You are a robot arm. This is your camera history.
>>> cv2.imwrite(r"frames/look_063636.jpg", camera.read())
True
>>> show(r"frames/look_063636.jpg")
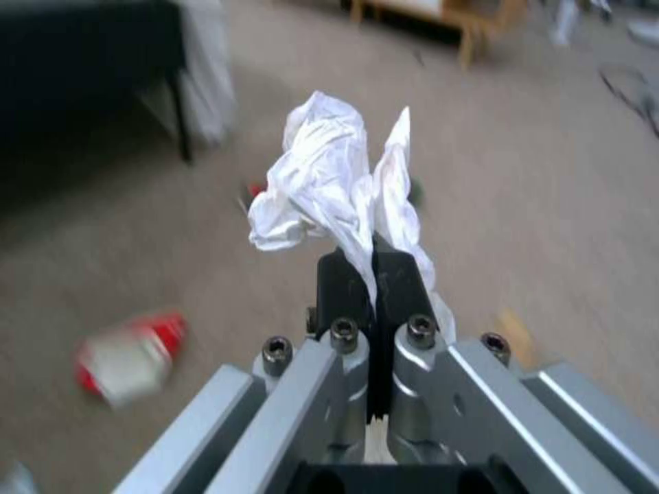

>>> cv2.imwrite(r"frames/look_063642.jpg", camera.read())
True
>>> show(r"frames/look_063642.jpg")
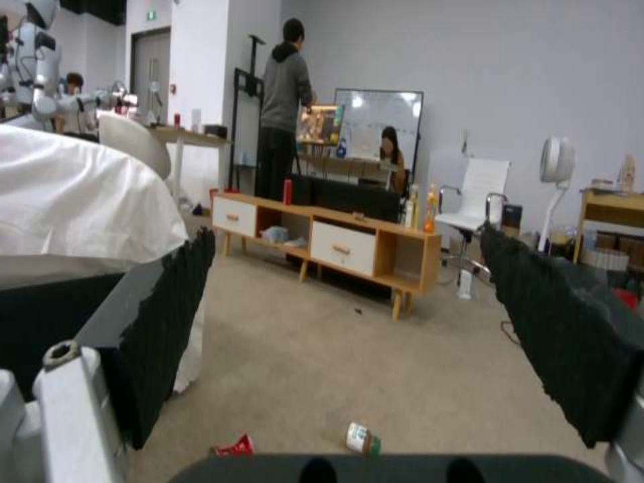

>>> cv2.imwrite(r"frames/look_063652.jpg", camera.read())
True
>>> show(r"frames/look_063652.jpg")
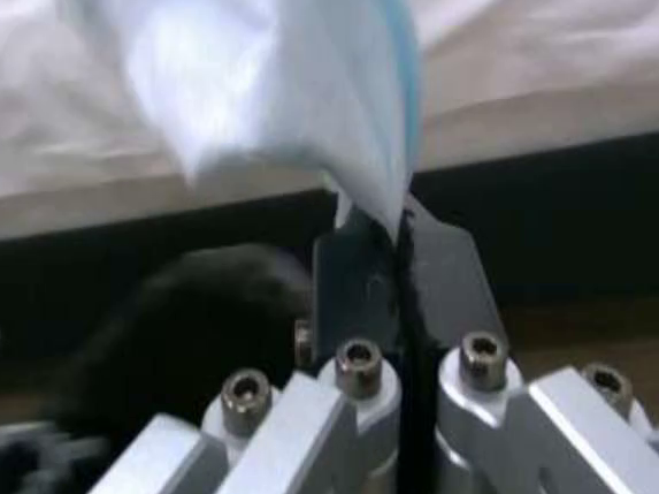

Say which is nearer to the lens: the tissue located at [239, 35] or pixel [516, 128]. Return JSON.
{"result": "tissue located at [239, 35]"}

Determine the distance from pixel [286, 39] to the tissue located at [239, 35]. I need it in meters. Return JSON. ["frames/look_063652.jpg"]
{"result_m": 0.010}

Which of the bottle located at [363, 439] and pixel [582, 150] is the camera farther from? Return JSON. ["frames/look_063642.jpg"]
{"result": "pixel [582, 150]"}

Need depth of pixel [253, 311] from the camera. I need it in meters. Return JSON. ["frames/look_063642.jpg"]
{"result_m": 1.635}

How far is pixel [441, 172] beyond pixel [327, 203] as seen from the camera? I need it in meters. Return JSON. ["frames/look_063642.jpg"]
{"result_m": 2.167}

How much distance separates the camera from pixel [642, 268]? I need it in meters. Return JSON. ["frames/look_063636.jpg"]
{"result_m": 0.561}

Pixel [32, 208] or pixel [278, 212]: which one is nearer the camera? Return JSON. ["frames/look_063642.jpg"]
{"result": "pixel [32, 208]"}

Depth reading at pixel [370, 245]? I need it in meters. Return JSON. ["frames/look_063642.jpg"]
{"result_m": 1.864}

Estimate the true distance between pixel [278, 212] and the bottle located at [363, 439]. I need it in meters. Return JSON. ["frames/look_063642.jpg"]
{"result_m": 1.668}

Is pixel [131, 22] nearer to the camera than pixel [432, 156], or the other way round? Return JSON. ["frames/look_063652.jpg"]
{"result": "pixel [131, 22]"}

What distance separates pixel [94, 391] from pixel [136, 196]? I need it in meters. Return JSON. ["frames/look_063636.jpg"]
{"result_m": 0.246}

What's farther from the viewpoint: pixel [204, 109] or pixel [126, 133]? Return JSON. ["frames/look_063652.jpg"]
{"result": "pixel [126, 133]"}

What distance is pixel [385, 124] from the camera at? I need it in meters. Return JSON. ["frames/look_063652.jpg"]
{"result_m": 0.122}

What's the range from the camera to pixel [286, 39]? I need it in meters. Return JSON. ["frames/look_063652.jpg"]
{"result_m": 0.111}

